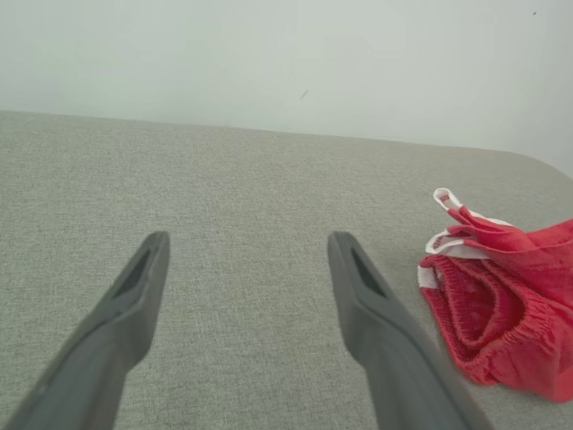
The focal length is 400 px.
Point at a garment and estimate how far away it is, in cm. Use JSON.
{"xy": [556, 305], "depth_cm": 22.4}
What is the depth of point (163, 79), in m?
0.572
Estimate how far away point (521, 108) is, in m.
0.771
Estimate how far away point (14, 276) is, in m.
0.229
